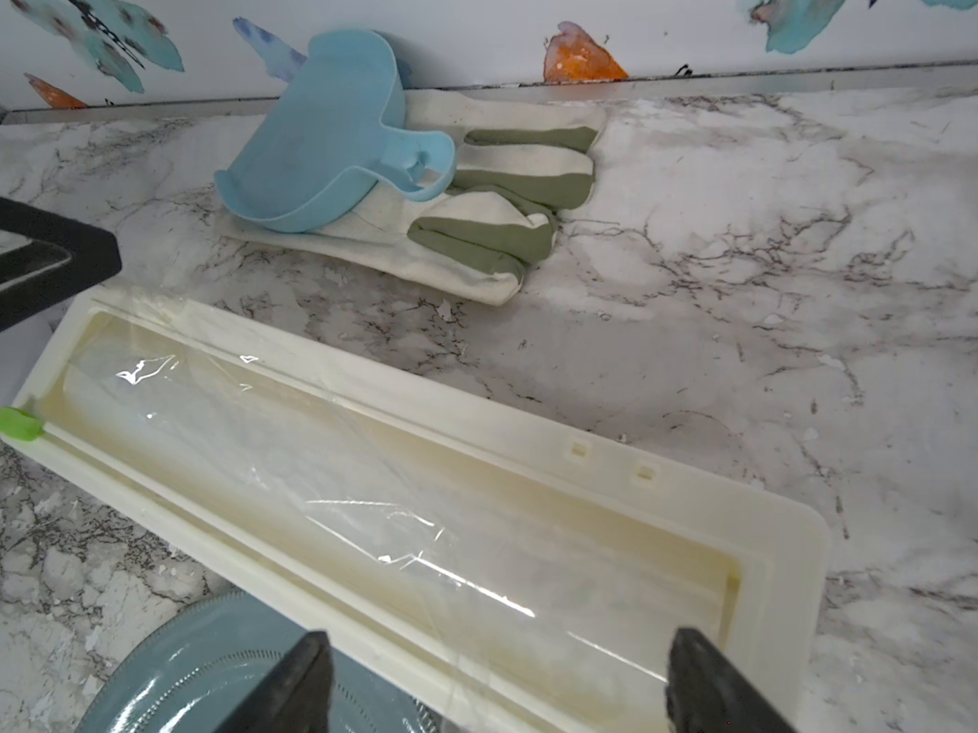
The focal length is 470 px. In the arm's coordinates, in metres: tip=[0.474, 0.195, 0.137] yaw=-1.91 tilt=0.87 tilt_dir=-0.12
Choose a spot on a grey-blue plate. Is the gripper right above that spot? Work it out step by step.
Grey-blue plate: pixel (197, 665)
Where the gripper would land: (558, 625)
Offset right in the image ≈ -0.187 m
Offset up in the image ≈ -0.023 m
Image right, in the arm's axes = (cos(yaw), sin(yaw)) = (cos(-1.91), sin(-1.91)) = (-0.333, -0.943)
Image up, in the arm's axes = (-sin(yaw), cos(yaw)) = (0.943, -0.333)
Move = offset right × image right + offset up × image up = -0.187 × (-0.333, -0.943) + (-0.023) × (0.943, -0.333) = (0.041, 0.184) m
Target = tip + move = (0.474, 0.195) + (0.041, 0.184) = (0.515, 0.379) m
Length of the move = √(0.041² + 0.184²) = 0.189 m
Lined up (within 0.02 m)? 0.189 ≥ 0.02, so no
